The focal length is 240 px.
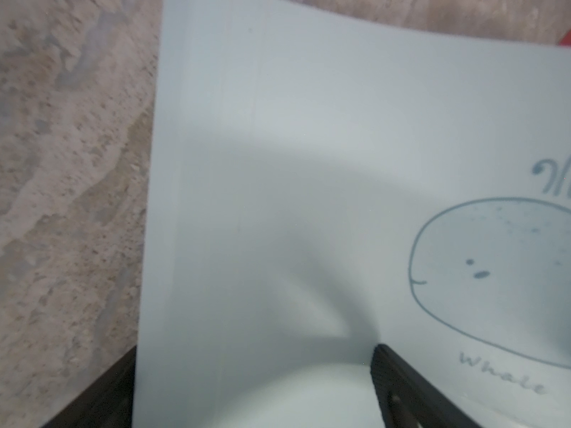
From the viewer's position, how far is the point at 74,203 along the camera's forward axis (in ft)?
0.247

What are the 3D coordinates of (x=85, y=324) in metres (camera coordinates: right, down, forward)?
(-0.074, 0.038, 0.081)

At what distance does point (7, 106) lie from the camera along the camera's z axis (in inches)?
2.62

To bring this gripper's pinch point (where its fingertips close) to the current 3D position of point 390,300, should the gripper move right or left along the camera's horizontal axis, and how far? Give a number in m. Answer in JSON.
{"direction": "right", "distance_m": 0.050}

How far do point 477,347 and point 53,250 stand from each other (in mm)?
166

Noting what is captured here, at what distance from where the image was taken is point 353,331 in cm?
9.6

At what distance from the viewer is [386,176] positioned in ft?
0.297

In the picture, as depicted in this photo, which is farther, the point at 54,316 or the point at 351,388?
the point at 351,388

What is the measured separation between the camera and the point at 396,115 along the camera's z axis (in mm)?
90

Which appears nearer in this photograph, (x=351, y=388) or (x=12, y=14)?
(x=12, y=14)

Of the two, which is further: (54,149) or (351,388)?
(351,388)

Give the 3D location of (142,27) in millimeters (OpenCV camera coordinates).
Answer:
(-48, -59, 77)

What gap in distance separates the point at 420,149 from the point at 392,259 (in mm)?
39

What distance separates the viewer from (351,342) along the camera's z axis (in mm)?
96

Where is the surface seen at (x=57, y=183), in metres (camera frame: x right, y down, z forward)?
(-0.077, -0.010, 0.073)

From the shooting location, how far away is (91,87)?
2.90 inches

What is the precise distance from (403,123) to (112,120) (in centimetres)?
10.1

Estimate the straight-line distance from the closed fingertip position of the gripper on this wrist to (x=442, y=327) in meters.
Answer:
0.074

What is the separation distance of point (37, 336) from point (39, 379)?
16mm

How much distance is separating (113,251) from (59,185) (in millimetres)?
27

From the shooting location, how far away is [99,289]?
8.1 centimetres

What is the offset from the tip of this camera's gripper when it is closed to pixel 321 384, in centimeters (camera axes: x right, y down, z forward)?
(2.4, 1.3, 0.4)

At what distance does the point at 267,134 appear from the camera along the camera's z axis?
8.4 centimetres

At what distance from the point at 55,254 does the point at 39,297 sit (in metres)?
0.016
